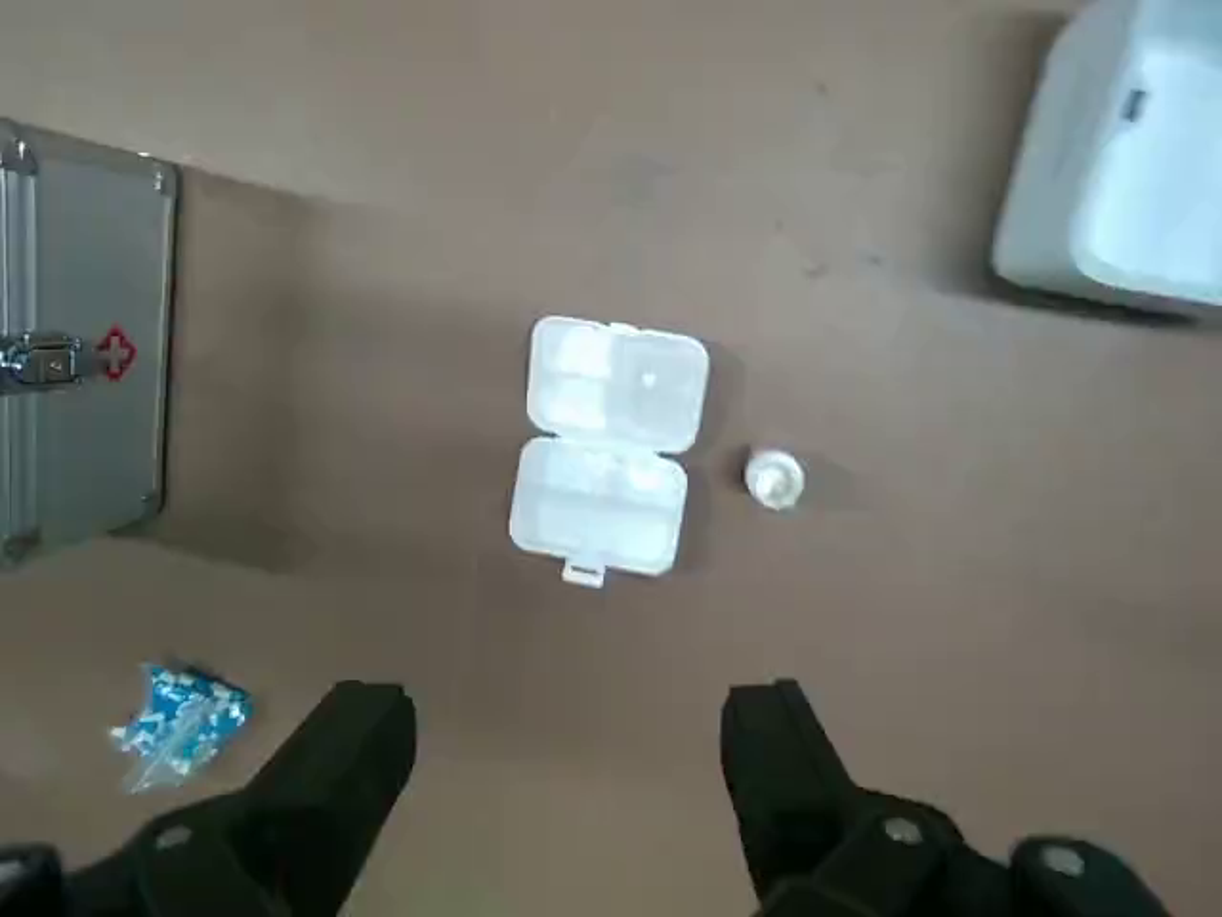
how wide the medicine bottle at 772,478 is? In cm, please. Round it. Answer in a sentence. The width across the medicine bottle at 772,478 works out to 4 centimeters.
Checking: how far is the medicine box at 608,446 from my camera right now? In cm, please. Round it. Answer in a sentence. The image puts the medicine box at 608,446 at a depth of 48 centimeters.
